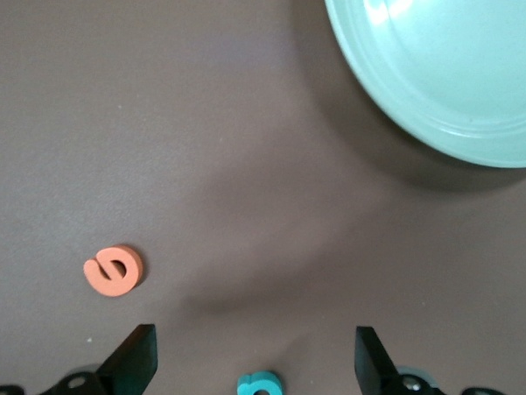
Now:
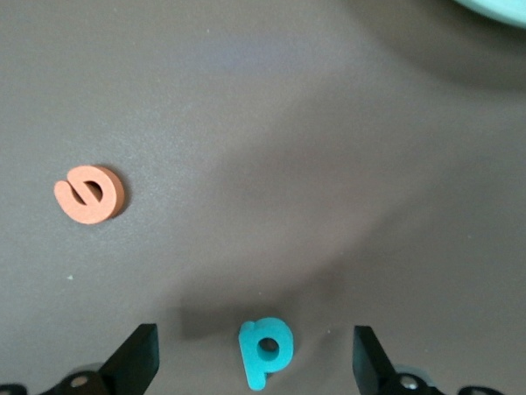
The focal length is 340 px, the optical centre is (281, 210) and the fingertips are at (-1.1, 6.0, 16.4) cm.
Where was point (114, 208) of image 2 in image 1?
[136, 281]
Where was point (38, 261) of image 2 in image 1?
[63, 328]
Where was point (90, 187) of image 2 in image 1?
[115, 265]
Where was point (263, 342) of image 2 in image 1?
[257, 393]
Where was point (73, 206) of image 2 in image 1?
[99, 281]
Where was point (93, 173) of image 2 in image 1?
[118, 253]
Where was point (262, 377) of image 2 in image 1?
out of view
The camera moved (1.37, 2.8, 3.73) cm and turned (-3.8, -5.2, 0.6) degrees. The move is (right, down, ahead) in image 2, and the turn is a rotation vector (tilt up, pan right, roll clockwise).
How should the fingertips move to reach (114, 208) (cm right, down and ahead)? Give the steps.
Same point in image 1: (136, 281)
Lens distortion: small
Corrected for the turn = (136, 281) rotated by (3.8, 5.2, -0.6) degrees = (173, 257)
Shift in x = 173 - 114 = 59 px
Pixels from centre = 173 - 281 = -108 px
Depth = (focal length * move right - pixels from centre * move ahead) / shift = (340 * 1.37 - (-108) * 3.73) / 59 = (465.8 - (-402.84)) / 59 = 868.64 / 59 = 14.7 cm
Right of the camera = (x - centre x) * depth / focal length = (114 - 281) * 14.7 / 340 = -7.2 cm
Down from the camera = (y - centre y) * depth / focal length = (208 - 210) * 14.7 / 340 = -0.1 cm
From the fingertips = (right, down, depth) - fingertips = (-7.2, -0.1, 14.7) - (-1.1, 6.0, 16.4) = (-6.1, -6.1, -1.7) cm
Between the fingers? no
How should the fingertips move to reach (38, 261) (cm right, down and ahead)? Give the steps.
Same point in image 1: (63, 328)
Lens distortion: small
Corrected for the turn = (63, 328) rotated by (3.8, 5.2, -0.6) degrees = (109, 300)
Shift in x = 109 - 38 = 71 px
Pixels from centre = 109 - 281 = -172 px
Depth = (focal length * move right - pixels from centre * move ahead) / shift = (340 * 1.37 - (-172) * 3.73) / 71 = (465.8 - (-641.56)) / 71 = 1107.36 / 71 = 15.6 cm
Right of the camera ~ -11.3 cm
Down from the camera ~ 2.4 cm
From the fingertips = (right, down, depth) - fingertips = (-11.3, 2.4, 15.6) - (-1.1, 6.0, 16.4) = (-10.2, -3.6, -0.8) cm
Between the fingers? no
